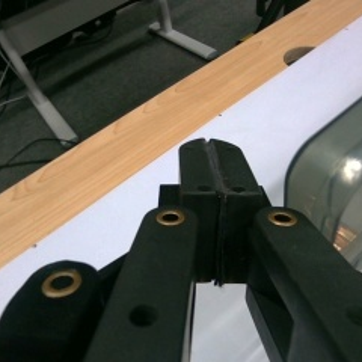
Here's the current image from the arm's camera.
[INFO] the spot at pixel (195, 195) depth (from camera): 3 inches
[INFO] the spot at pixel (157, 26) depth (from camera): 72 inches
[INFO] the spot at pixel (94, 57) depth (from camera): 70 inches
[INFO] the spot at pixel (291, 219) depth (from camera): 3 inches
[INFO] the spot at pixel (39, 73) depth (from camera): 70 inches
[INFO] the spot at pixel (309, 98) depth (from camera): 12 inches
